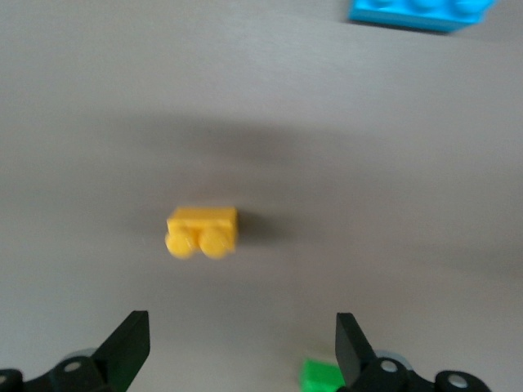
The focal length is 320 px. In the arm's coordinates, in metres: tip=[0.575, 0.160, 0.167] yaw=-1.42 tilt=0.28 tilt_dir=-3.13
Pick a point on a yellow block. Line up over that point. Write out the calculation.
Yellow block: pixel (207, 230)
Going straight down, the gripper lands at: (260, 198)
Offset right in the picture ≈ -0.047 m
Offset up in the picture ≈ -0.015 m
Picture right, in the arm's axes = (cos(yaw), sin(yaw)) = (cos(-1.42), sin(-1.42)) = (0.150, -0.989)
Picture up, in the arm's axes = (-sin(yaw), cos(yaw)) = (0.989, 0.150)
Move = offset right × picture right + offset up × picture up = -0.047 × (0.150, -0.989) + (-0.015) × (0.989, 0.150) = (-0.022, 0.044) m
Goal = tip + move = (0.575, 0.160) + (-0.022, 0.044) = (0.553, 0.204) m
Length of the move = √((-0.022)² + 0.044²) = 0.049 m
Already lined up (within 0.02 m)? 0.049 ≥ 0.02, so no
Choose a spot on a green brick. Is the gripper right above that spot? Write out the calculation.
Green brick: pixel (320, 376)
Going straight down, the gripper lands at: (260, 198)
Offset right in the picture ≈ 0.071 m
Offset up in the picture ≈ -0.225 m
Picture right, in the arm's axes = (cos(yaw), sin(yaw)) = (cos(-1.42), sin(-1.42)) = (0.150, -0.989)
Picture up, in the arm's axes = (-sin(yaw), cos(yaw)) = (0.989, 0.150)
Move = offset right × picture right + offset up × picture up = 0.071 × (0.150, -0.989) + (-0.225) × (0.989, 0.150) = (-0.212, -0.104) m
Goal = tip + move = (0.575, 0.160) + (-0.212, -0.104) = (0.363, 0.056) m
Length of the move = √((-0.212)² + (-0.104)²) = 0.236 m
Lined up (within 0.02 m)? 0.236 ≥ 0.02, so no
